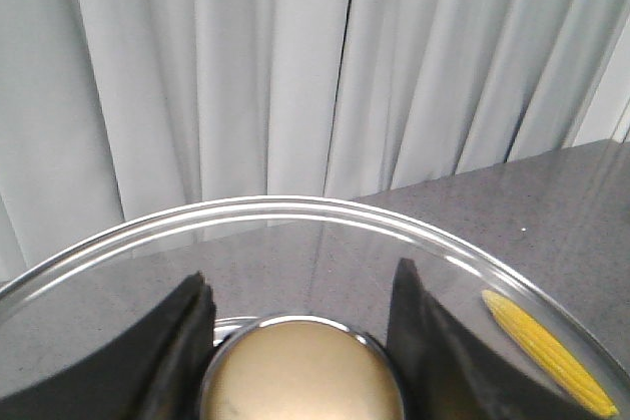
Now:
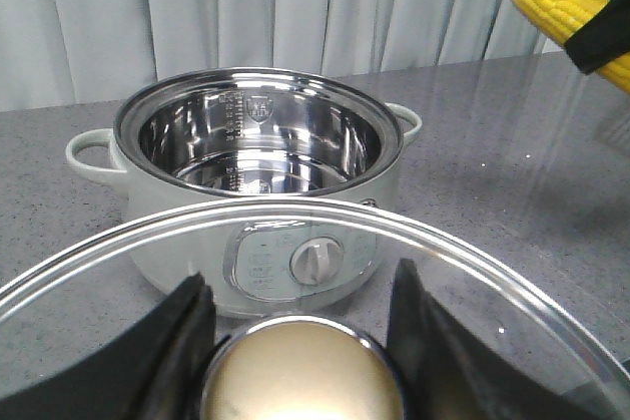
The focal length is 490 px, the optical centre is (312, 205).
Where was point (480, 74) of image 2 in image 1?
[505, 187]
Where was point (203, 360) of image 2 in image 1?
on the gripper
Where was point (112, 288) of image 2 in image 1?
out of view
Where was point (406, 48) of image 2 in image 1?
[421, 161]
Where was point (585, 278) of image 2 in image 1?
out of view
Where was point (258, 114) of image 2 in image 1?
hidden
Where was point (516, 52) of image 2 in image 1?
[543, 148]
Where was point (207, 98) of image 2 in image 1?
hidden
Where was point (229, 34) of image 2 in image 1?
[214, 176]
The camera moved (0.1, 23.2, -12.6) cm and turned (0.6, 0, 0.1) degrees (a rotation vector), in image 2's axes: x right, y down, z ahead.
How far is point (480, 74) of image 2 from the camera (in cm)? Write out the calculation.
Same point in image 1: (505, 187)
Lens distortion: small
With the camera's turn undone = (505, 187) rotated by (-0.6, 0, -0.1) degrees = (505, 192)
Parallax in y = 192 − 74 = 118 px
Pixels from centre = 192 − 205 = -13 px
Depth = (focal length × move down − pixels from centre × move ahead) / parallax = (490 × 23.2 − (-13) × (-12.6)) / 118 = (11368 − 163.8) / 118 = 11204.2 / 118 = 95.0 cm
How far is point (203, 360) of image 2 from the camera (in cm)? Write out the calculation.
Same point in image 1: it moves with the camera, so can't triangulate
Depth ≈ 10.4 cm
